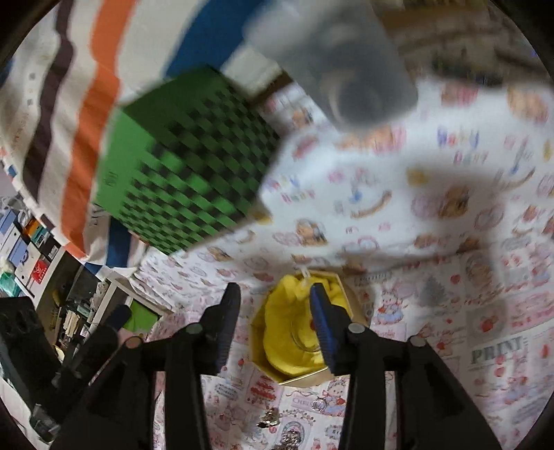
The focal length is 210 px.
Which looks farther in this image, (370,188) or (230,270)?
(230,270)

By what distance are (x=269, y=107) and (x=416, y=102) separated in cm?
16.2

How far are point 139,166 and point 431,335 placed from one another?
27.8 centimetres

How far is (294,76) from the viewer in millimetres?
121

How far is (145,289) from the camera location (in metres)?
0.56

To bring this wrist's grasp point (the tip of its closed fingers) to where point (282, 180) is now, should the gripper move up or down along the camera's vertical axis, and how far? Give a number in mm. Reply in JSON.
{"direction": "up", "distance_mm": 77}

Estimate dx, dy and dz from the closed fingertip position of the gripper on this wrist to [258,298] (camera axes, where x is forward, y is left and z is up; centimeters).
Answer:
(18.0, 2.7, -6.2)

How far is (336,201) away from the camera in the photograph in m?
0.15

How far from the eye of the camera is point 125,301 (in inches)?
44.66

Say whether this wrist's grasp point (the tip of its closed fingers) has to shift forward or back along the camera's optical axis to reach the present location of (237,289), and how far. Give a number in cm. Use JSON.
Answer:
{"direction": "back", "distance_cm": 1.8}

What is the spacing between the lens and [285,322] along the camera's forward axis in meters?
0.23

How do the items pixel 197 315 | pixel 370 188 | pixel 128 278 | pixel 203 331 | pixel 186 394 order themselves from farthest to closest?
pixel 128 278
pixel 197 315
pixel 370 188
pixel 203 331
pixel 186 394

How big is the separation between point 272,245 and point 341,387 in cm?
16.2

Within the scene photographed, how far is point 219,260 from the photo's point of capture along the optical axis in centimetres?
28.2

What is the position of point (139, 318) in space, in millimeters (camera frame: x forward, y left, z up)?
(1175, 955, -600)

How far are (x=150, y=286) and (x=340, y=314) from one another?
0.60 metres

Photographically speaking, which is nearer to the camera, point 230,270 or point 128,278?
point 230,270

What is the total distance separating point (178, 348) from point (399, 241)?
182 mm

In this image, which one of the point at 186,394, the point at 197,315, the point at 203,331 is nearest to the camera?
the point at 186,394

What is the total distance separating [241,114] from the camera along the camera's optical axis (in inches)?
7.56

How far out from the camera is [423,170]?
107mm

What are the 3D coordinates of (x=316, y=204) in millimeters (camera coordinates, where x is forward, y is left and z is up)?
(162, -32, 23)

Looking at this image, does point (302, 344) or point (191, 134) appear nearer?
point (191, 134)

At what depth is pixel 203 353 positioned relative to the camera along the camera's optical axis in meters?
0.06

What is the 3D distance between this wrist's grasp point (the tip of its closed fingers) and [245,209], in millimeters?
69

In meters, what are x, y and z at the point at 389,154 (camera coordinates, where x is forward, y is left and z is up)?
(0.110, -0.069, 0.048)

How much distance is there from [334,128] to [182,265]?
314 millimetres
